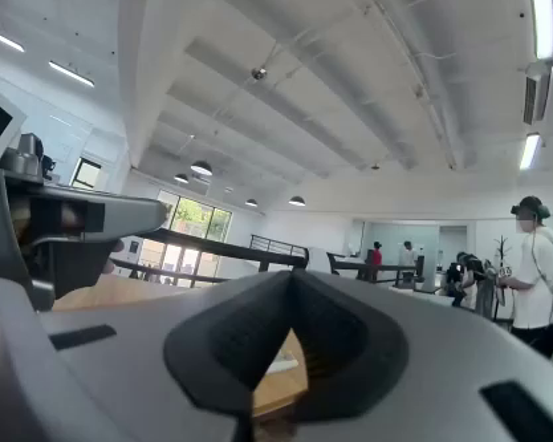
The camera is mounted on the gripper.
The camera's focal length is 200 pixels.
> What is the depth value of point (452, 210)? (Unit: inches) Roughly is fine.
144
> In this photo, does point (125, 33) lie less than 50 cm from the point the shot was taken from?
no
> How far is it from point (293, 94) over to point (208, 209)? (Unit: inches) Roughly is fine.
205
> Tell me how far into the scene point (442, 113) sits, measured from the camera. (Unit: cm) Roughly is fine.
217
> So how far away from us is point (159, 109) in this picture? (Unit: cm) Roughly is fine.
413
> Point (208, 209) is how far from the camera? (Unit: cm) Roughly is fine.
719
